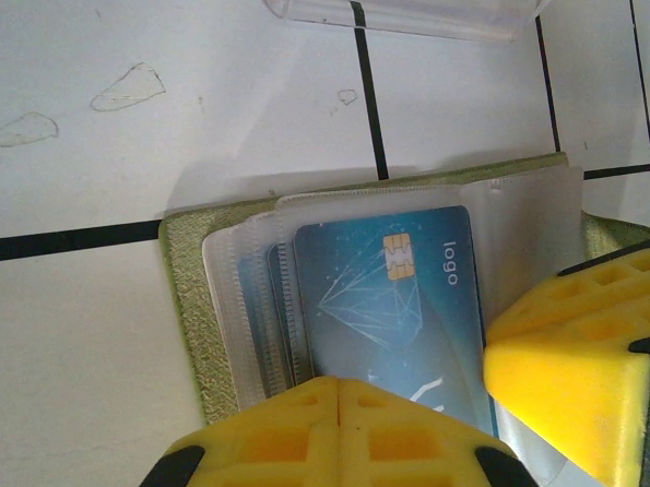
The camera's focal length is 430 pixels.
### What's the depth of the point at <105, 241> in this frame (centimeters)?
8.4 cm

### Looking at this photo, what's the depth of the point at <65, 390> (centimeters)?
7.9 cm

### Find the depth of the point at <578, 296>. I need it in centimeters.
11.7 cm

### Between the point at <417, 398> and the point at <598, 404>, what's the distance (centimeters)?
3.9 cm

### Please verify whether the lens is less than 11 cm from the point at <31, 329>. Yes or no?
yes

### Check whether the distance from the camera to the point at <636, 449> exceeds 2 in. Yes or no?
yes

